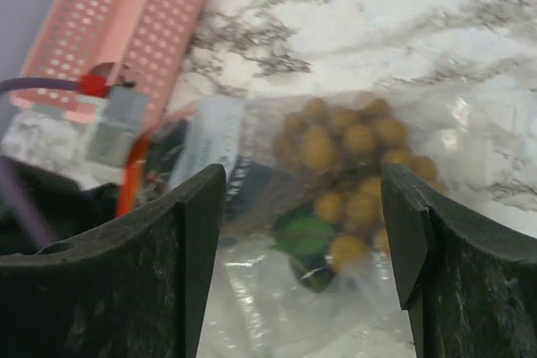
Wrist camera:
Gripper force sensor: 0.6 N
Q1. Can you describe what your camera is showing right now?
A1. Between two dark gripper fingers there is a clear plastic bag with small round yellowish-brown items and something green, on a white marbled surface with part of a pink basket at the upper left.

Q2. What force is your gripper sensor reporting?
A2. My gripper force sensor is reporting 0.6 N.

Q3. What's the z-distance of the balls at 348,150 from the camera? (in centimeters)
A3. I'd estimate 30 centimetres.

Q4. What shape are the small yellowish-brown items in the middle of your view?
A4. They are roundish, like small balls or eggs.

